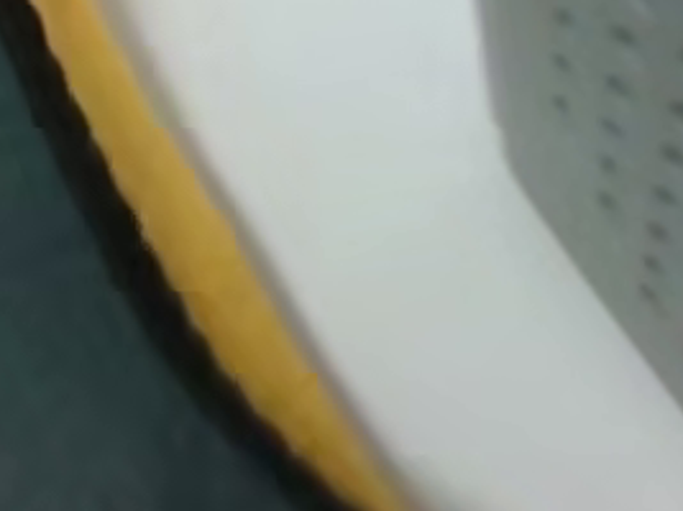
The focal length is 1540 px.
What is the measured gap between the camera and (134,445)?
0.241 m

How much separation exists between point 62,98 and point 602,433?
103mm

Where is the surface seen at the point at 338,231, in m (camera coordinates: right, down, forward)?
(0.000, -0.004, 0.257)

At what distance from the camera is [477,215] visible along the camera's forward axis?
25.6 centimetres

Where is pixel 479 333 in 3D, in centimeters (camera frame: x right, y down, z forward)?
(2.2, 1.3, 24.8)

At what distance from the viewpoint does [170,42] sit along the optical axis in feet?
0.903

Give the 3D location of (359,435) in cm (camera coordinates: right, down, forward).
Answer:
(0.3, 2.8, 24.3)

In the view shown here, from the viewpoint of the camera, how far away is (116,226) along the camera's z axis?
0.251 m

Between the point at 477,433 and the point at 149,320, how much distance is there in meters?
0.055

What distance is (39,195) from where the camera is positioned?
0.262 meters

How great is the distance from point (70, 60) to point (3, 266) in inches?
1.43

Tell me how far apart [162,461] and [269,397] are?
19 millimetres

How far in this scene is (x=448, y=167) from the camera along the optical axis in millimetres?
260

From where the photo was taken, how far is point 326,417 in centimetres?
23.7

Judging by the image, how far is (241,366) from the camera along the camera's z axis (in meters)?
0.242

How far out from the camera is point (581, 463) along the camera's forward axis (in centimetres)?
23.7

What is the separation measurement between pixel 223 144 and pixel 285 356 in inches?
1.74

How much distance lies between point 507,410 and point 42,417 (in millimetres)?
73
